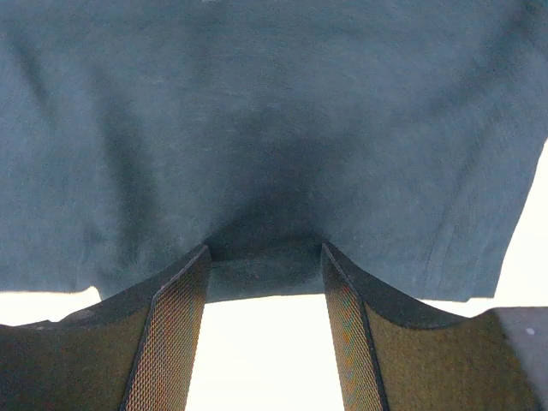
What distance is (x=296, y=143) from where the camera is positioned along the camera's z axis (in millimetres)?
131

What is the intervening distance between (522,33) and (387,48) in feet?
0.15

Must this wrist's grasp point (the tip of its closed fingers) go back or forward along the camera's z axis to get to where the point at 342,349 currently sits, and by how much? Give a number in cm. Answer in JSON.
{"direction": "back", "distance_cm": 4.2}

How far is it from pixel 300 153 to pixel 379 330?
0.264 feet

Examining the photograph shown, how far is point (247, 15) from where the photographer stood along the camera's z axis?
0.11 meters

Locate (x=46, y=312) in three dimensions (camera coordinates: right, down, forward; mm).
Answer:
(-117, 53, 170)

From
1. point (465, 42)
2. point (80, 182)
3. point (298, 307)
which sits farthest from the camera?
point (298, 307)

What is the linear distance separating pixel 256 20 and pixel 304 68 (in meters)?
0.02

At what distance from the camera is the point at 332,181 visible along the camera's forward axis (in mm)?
138

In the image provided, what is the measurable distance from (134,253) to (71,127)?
5.9 cm

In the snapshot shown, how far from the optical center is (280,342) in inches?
7.16

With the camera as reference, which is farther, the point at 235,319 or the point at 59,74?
the point at 235,319

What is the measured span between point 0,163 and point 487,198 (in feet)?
0.65

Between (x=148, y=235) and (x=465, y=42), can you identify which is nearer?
(x=465, y=42)

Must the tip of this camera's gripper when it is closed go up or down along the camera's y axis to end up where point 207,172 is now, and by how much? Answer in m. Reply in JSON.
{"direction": "up", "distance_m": 0.033}

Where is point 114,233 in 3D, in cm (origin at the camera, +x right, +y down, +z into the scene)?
(-7.1, 1.1, 14.8)

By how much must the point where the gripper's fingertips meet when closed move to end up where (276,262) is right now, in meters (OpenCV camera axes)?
(0.005, 0.006, 0.006)

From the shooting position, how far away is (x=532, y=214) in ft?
0.47

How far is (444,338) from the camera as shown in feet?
0.14

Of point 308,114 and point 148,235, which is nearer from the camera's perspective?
point 308,114

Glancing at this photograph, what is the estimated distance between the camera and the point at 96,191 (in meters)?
0.14

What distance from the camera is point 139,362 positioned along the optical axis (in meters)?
0.08

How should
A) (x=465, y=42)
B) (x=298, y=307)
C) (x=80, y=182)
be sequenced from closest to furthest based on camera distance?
(x=465, y=42) < (x=80, y=182) < (x=298, y=307)

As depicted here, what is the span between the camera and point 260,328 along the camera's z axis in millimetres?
177

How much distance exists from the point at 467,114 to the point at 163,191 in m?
0.12

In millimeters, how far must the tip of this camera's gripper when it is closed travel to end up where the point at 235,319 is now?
48

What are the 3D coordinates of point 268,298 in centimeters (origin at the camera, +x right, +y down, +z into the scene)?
(-0.4, 4.4, 16.6)
